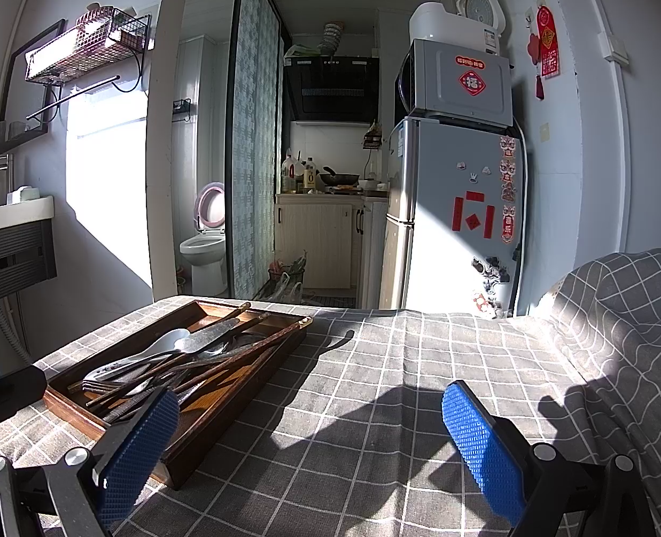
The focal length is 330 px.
depth of the counter at pixel x=364, y=464
(in meters) Roughly is fine.

0.21

Assess if the tray at pixel x=235, y=401 is at a larger distance from the camera than the spoon at pixel x=161, y=344. Return a boolean.

False

If I'm looking through this camera, how far away is the point at x=399, y=58 in meters? Roughly is fine.

1.95

How far is the point at x=233, y=535 located from the tray at pixel x=235, y=401 in meters? Roughly is fine.

0.12

The point at x=63, y=167 is how far from the camera in meters? Roughly is fine.

0.68

